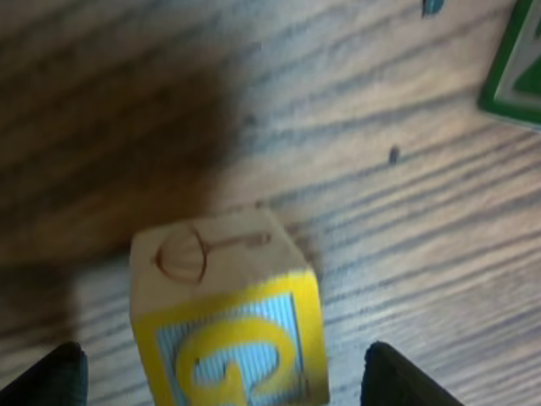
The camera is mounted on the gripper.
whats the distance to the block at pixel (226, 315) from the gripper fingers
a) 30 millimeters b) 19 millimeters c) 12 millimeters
a) 30 millimeters

